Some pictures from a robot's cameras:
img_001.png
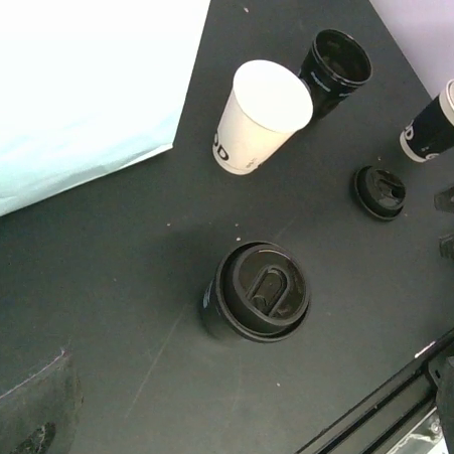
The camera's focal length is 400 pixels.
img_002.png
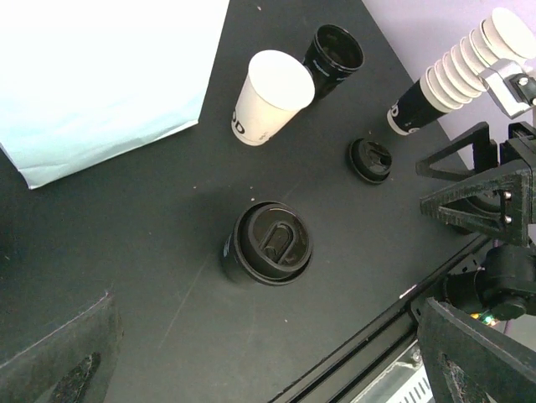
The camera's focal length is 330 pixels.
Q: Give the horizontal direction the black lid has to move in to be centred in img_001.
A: left
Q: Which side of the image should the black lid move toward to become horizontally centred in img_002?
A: left
